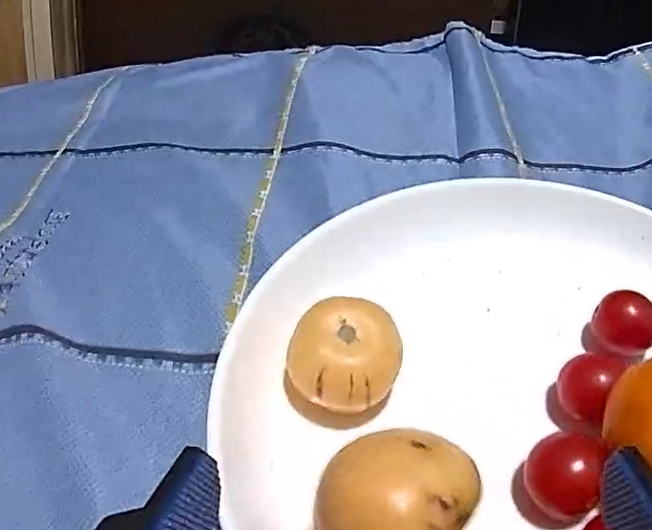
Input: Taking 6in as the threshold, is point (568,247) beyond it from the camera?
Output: Yes
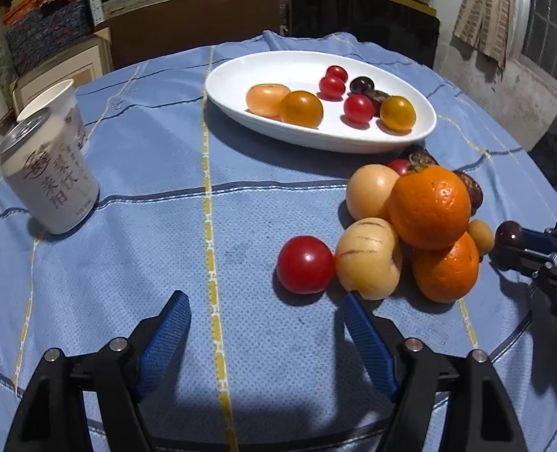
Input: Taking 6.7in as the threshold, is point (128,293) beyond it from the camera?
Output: No
